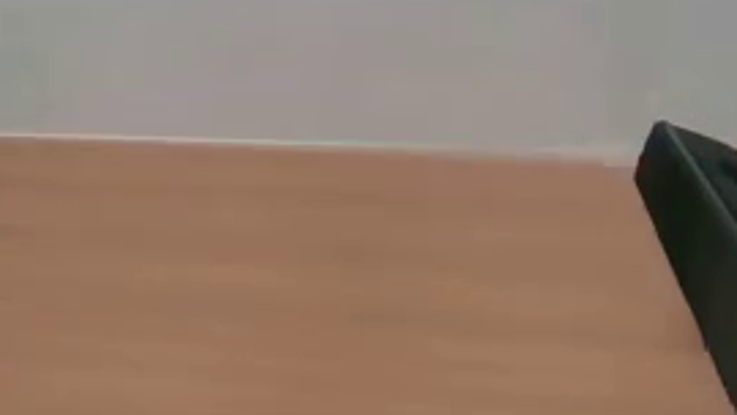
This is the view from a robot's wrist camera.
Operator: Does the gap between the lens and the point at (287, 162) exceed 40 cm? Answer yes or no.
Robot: Yes.
